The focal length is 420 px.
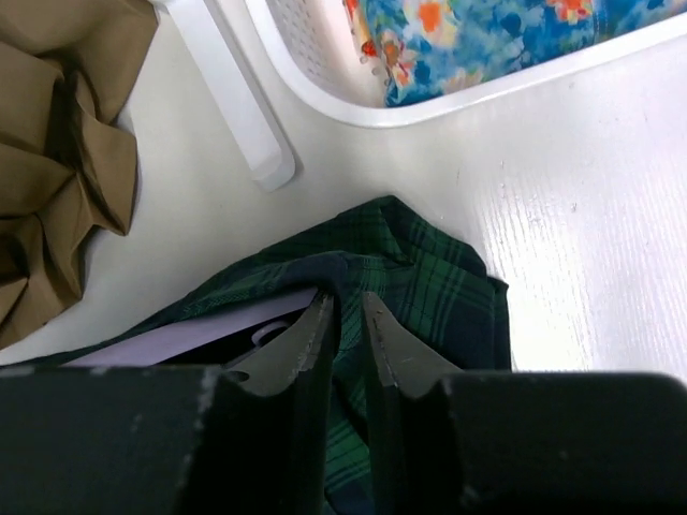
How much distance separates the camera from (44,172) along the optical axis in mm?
317

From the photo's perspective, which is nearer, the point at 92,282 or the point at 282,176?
the point at 282,176

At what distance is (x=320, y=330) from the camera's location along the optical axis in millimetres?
106

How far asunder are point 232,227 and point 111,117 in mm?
123

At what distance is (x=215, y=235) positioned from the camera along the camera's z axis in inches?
13.23

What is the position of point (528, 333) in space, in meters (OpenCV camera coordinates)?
(0.134, 0.066, 0.292)

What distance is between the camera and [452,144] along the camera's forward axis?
29.1 cm

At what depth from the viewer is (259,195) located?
325 mm

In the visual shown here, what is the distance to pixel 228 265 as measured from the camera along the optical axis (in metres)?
0.335

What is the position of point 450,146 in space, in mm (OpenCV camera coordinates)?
(78, -63, 292)

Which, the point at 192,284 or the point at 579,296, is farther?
the point at 192,284

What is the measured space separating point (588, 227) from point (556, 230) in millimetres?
20

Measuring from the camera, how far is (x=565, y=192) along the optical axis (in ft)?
0.914

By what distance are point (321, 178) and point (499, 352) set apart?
0.173 metres

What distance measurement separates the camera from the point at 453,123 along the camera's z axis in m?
0.290

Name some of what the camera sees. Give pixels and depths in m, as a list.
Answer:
- white basket (312, 47): 0.262 m

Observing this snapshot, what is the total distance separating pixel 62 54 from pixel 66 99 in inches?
1.23

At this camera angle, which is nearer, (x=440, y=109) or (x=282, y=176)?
(x=440, y=109)
